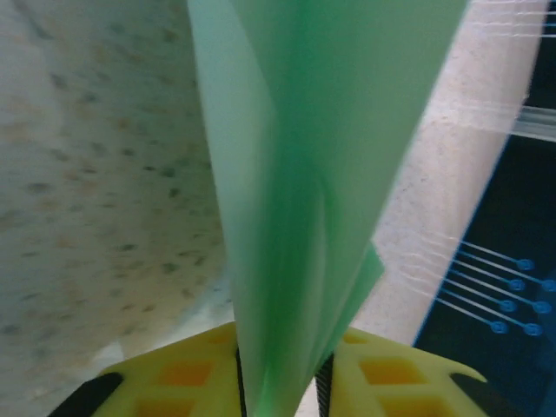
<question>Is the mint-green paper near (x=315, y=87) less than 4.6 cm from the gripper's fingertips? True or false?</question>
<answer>false</answer>
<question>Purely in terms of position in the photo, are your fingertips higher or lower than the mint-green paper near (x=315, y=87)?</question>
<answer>lower</answer>
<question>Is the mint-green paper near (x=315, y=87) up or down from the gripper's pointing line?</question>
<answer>up</answer>
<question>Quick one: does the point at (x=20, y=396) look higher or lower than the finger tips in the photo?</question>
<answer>lower</answer>
